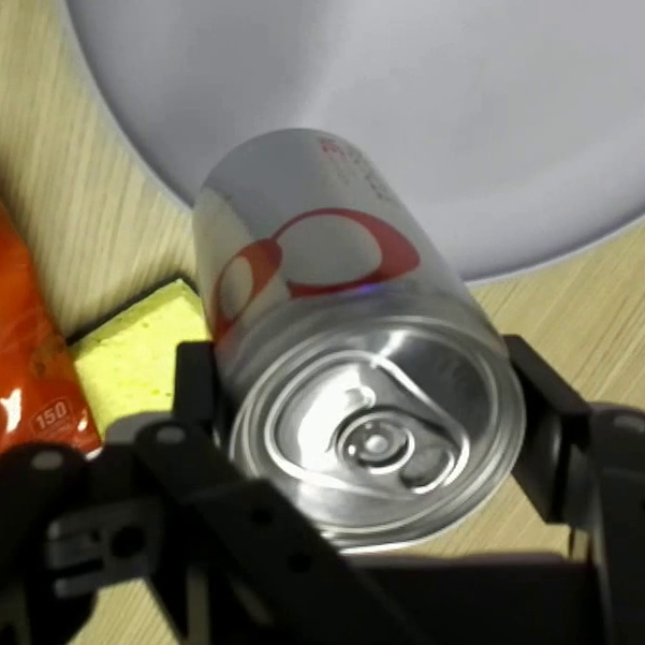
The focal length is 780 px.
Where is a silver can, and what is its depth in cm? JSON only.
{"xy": [358, 348], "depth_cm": 13.8}
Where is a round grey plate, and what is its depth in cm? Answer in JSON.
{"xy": [545, 63], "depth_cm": 27.5}
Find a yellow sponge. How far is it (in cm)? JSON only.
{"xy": [126, 351], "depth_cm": 30.8}
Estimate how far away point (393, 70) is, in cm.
27.1
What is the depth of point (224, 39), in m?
0.259
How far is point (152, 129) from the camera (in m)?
0.268
